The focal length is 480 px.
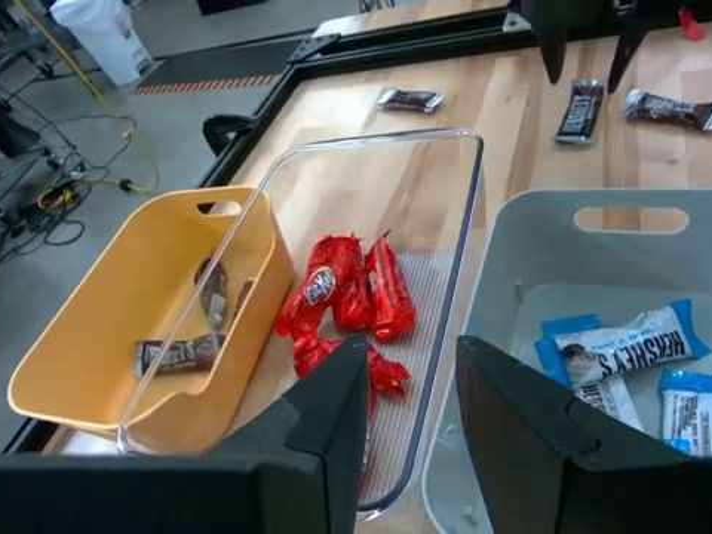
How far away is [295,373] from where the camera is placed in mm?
348

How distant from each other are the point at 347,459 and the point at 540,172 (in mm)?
379

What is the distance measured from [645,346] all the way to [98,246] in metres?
2.521

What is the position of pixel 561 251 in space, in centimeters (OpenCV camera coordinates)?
(13.0, -1.0, 29.9)

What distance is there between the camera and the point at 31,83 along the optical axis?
170.32 inches

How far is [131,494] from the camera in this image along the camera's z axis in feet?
0.118

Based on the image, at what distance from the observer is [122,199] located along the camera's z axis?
2571 millimetres

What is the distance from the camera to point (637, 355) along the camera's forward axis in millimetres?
253

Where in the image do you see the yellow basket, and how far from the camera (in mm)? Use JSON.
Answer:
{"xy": [98, 321], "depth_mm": 383}

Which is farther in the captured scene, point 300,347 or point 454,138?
point 454,138

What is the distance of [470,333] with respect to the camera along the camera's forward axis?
0.790 feet

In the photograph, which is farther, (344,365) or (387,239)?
(387,239)

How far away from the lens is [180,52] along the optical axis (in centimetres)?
385.9

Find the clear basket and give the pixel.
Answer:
[462,193]

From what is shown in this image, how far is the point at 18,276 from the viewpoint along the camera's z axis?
2414 mm

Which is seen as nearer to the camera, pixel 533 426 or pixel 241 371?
pixel 533 426

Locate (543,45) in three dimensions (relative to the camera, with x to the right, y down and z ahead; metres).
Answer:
(0.149, -0.176, 0.376)

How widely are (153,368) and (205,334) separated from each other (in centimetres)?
4.9

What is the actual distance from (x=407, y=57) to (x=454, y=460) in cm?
51.5
